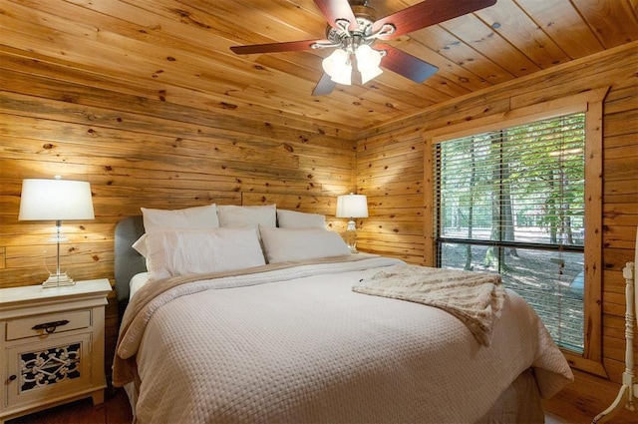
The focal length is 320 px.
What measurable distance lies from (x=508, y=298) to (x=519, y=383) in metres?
0.41

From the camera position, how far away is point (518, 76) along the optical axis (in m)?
2.49

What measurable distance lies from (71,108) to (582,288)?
3.86 meters

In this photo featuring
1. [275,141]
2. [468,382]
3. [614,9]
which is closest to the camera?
[468,382]

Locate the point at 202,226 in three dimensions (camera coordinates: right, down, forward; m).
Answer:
(-0.90, 0.12, 2.49)

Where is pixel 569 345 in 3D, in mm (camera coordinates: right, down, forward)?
(1786, 952, 2293)

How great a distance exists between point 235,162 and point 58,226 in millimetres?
1469

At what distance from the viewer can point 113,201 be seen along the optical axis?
8.18 ft

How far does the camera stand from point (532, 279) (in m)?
2.51

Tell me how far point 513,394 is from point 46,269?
2971 mm

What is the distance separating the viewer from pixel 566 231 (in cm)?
232

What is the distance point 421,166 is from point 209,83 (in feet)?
6.93

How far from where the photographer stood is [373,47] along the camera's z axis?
176 cm

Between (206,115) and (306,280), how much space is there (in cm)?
193

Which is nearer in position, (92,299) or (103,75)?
(92,299)

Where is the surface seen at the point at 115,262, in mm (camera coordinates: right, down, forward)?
(-1508, 376, 2381)

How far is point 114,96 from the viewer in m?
2.52

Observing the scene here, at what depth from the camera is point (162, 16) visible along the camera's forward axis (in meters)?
1.75

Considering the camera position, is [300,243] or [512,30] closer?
[512,30]

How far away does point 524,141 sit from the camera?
2.55m

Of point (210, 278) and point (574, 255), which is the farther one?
point (574, 255)

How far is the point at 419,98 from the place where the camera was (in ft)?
9.66

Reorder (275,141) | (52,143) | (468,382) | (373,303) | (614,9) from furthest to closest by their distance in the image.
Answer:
1. (275,141)
2. (52,143)
3. (614,9)
4. (373,303)
5. (468,382)
